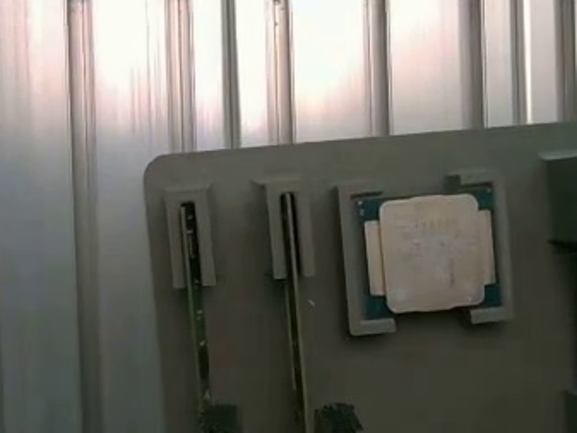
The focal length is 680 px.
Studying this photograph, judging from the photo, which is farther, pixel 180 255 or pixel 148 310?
pixel 148 310

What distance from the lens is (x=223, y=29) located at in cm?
26.9

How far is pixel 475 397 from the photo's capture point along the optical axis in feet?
0.902

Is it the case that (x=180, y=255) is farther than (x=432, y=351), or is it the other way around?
(x=432, y=351)

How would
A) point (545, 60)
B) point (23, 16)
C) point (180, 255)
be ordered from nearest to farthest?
point (180, 255), point (23, 16), point (545, 60)

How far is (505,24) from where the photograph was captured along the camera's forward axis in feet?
0.933

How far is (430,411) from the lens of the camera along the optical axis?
0.894 feet

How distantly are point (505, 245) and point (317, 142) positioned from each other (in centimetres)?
8.2

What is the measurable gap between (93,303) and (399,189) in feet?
0.425

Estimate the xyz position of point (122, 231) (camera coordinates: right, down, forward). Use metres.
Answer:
(-0.066, 0.006, 0.263)

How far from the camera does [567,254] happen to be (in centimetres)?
28.0

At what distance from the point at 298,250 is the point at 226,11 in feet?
0.336

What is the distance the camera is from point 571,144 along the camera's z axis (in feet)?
0.923

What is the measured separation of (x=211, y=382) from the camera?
0.261 meters

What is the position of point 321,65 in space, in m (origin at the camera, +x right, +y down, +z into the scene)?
(0.013, -0.061, 0.274)

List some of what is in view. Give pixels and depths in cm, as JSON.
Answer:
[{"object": "processor chip", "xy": [435, 250], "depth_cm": 25.9}]

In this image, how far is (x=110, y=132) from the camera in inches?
10.34

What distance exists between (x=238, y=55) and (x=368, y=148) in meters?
0.064
